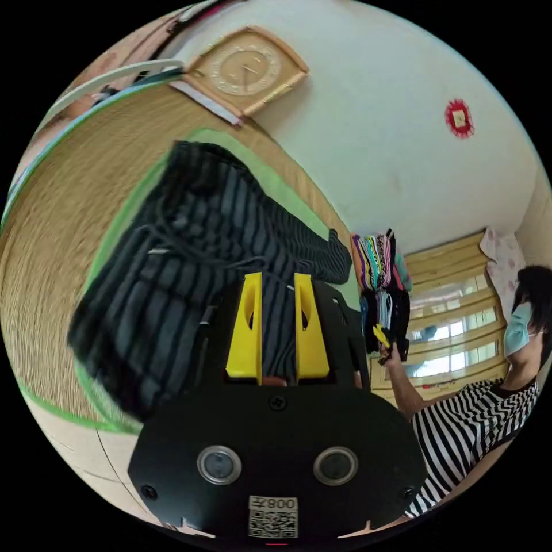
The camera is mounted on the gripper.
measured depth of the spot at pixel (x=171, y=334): 0.155 metres.
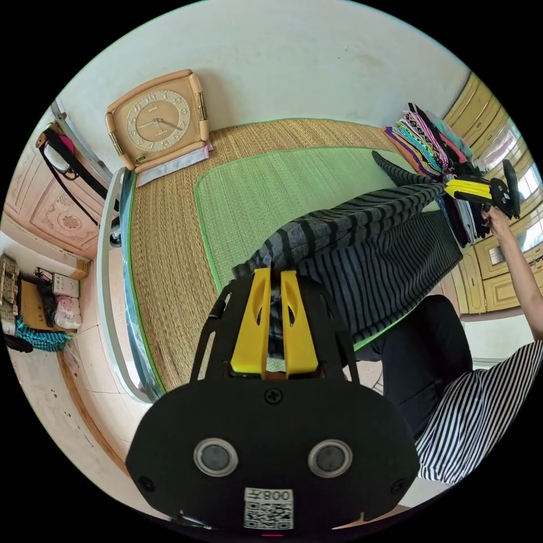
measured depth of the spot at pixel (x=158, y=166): 0.392 metres.
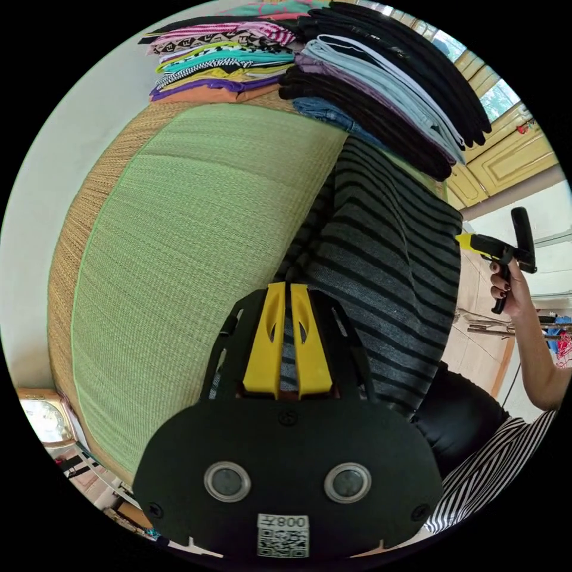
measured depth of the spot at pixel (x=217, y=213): 0.186 metres.
